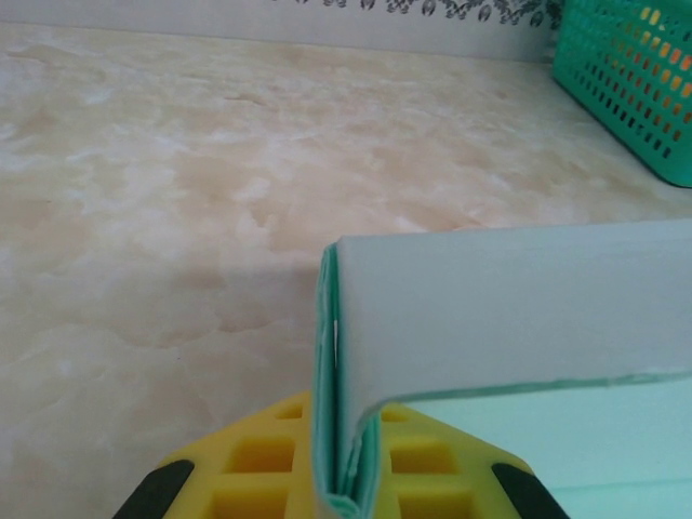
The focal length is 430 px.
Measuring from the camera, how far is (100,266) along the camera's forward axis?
183 millimetres

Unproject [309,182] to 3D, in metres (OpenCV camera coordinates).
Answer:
(-0.017, -0.047, 0.247)

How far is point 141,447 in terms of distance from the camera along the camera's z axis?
13.6cm

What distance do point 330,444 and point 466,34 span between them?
0.45 m

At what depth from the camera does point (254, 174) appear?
24.4 centimetres

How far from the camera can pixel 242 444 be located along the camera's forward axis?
0.07 m

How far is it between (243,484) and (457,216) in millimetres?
212

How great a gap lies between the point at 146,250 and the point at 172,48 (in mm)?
233

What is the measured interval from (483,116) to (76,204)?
11.59 inches

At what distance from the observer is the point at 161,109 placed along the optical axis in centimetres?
27.8

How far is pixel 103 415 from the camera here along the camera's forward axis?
0.461 feet

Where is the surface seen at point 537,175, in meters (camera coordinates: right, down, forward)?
(0.136, -0.060, 0.290)

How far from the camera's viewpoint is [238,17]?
364 mm

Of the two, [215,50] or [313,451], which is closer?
[313,451]

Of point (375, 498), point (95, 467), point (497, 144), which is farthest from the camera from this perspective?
point (497, 144)

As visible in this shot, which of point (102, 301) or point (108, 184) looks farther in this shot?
point (108, 184)

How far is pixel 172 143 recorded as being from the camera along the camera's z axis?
0.831ft

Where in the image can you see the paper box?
(507, 314)
